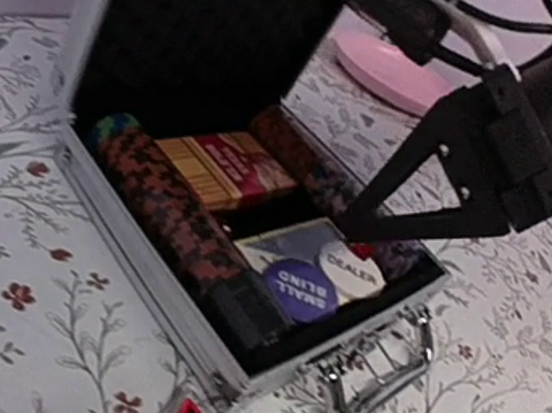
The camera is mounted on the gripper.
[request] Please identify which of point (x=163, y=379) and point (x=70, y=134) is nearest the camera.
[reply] Point (x=163, y=379), by the look of it.
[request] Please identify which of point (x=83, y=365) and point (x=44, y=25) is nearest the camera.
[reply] Point (x=83, y=365), by the look of it.
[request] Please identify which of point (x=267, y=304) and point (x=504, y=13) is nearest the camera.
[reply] Point (x=267, y=304), by the look of it.
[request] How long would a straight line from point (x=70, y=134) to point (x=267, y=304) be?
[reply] I get 6.4 inches.
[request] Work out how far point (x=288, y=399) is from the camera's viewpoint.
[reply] 11.1 inches.
